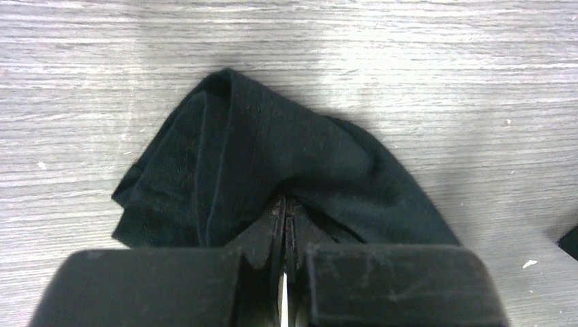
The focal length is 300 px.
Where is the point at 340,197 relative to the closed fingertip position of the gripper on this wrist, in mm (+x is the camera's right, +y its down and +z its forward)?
(29, -1, 2)

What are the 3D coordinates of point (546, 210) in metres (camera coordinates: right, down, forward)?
(0.168, 0.029, 0.190)

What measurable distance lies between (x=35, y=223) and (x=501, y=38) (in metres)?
0.234

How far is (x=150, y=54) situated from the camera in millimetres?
113

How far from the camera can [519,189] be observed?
0.580 feet

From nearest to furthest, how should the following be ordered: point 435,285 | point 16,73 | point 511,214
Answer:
point 435,285 < point 16,73 < point 511,214

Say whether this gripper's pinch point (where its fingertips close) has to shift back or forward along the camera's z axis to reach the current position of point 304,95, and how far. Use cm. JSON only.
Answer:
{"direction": "back", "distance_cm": 2.0}

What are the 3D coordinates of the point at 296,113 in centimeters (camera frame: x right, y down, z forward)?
(0.3, -2.3, 13.1)

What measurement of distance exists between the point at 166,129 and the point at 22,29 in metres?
0.058

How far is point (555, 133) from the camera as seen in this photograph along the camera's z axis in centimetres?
16.0

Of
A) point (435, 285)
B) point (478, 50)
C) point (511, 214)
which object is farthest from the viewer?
point (511, 214)

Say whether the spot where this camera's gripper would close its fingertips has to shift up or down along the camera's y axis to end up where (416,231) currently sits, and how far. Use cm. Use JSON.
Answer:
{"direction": "down", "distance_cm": 1.9}

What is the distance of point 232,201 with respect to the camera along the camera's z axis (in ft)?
0.452

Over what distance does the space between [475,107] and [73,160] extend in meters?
0.190

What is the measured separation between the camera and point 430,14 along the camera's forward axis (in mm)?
121

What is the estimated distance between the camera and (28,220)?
13.9 centimetres

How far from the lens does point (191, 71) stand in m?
0.118

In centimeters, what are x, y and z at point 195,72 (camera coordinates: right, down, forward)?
(-3.7, -3.7, 11.8)

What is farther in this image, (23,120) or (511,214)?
(511,214)

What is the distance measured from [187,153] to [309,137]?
0.180 feet

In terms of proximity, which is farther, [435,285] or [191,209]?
[191,209]

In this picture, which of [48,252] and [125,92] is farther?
[48,252]

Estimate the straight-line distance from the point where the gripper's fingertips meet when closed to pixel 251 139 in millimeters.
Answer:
38

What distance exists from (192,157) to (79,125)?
0.155ft

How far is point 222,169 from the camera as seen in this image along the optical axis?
13.2cm

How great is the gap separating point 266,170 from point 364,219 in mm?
62

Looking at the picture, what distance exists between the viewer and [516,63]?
137 millimetres
